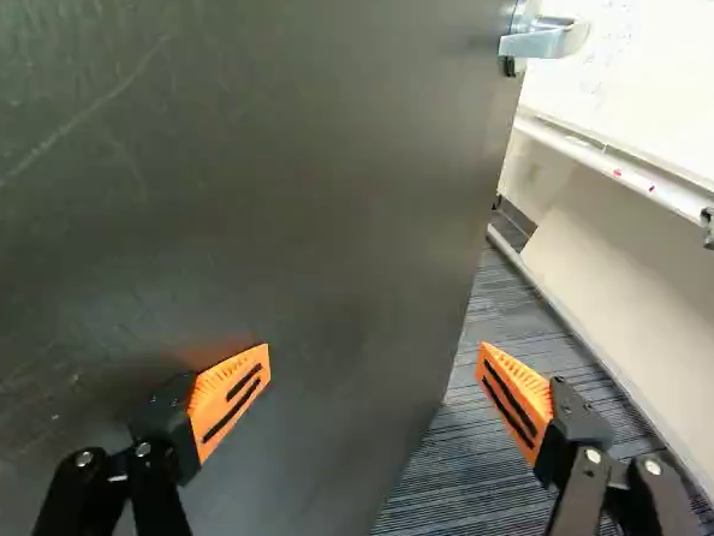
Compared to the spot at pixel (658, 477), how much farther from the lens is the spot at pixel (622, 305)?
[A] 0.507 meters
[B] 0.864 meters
[B] 0.864 meters
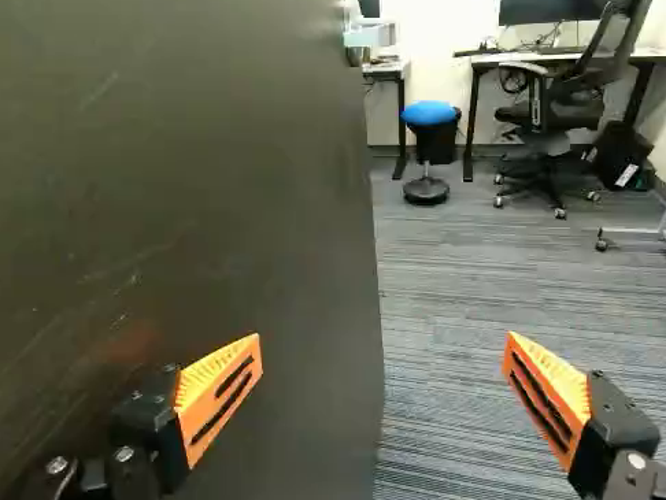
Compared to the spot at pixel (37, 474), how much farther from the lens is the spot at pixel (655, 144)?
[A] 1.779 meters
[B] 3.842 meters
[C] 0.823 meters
[A] 1.779 meters
